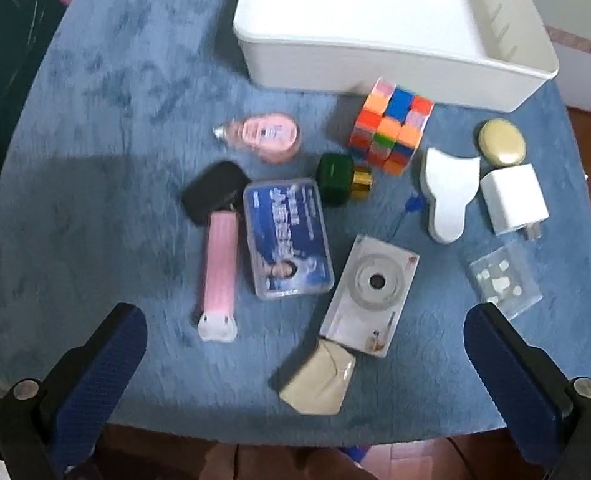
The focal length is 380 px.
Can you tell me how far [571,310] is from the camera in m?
0.300

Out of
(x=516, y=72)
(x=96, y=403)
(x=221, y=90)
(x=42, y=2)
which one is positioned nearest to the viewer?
(x=96, y=403)

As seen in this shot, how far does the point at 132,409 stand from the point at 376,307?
0.712 ft

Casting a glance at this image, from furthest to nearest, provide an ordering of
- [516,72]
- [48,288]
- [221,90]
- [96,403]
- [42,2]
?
[42,2]
[221,90]
[48,288]
[516,72]
[96,403]

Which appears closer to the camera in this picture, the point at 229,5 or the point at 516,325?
the point at 516,325

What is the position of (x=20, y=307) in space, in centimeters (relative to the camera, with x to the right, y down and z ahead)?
(-26.3, 7.3, 29.5)

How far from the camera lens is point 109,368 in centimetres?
8.6

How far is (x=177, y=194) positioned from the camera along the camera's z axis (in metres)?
0.326

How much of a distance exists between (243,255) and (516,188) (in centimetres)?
24.7

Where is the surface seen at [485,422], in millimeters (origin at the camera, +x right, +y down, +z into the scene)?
(163, 164, 278)

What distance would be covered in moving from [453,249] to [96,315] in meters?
0.316

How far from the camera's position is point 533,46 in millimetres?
304

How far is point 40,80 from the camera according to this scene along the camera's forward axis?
0.359 meters

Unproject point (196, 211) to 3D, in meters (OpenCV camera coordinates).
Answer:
(-0.080, -0.022, 0.301)

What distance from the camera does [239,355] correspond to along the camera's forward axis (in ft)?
0.963

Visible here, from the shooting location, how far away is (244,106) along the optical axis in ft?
1.143

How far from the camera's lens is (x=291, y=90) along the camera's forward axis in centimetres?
35.3

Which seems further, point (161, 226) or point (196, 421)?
point (161, 226)

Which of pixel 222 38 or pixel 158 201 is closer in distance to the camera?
pixel 158 201

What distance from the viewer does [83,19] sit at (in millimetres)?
382

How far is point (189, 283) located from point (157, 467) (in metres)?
0.806

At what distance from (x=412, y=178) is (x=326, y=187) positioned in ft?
0.298

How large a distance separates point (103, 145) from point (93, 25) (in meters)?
0.191
